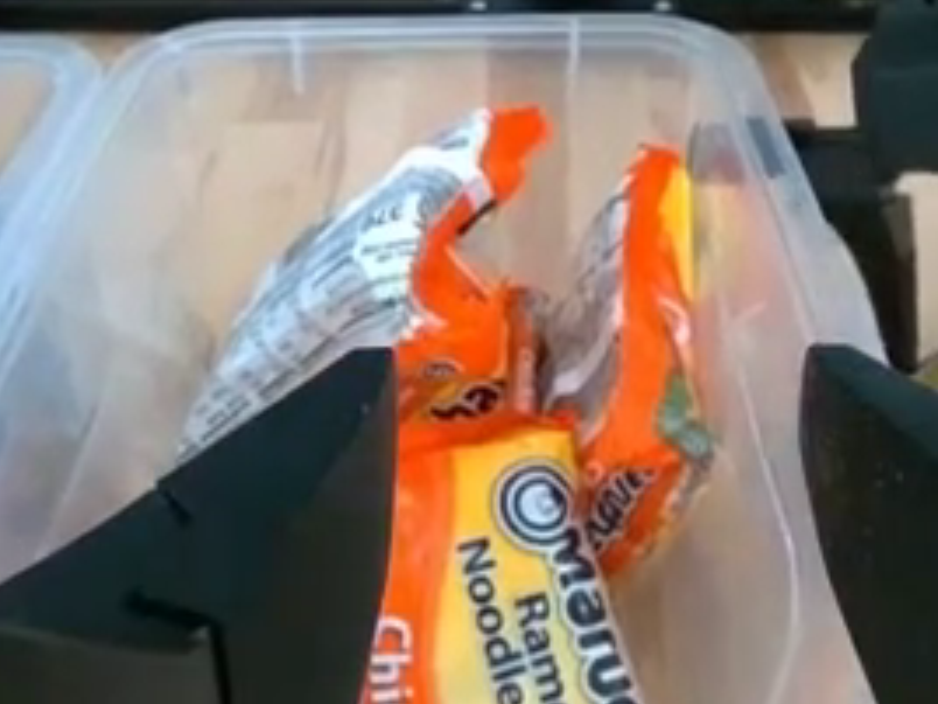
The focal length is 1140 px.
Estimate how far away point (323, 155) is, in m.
0.381
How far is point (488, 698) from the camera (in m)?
0.270
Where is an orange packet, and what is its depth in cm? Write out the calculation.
Position in the image: (617, 327)
Edge pixels: (609, 201), (642, 560)
Apparent size = √((642 − 609)² + (560 − 201)²) = 361 px
Physical size ≈ 10.6 cm
Distance = focal length × physical size / apparent size = 1140 × 10.6 / 361 = 33.5 cm
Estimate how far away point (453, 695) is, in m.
0.269
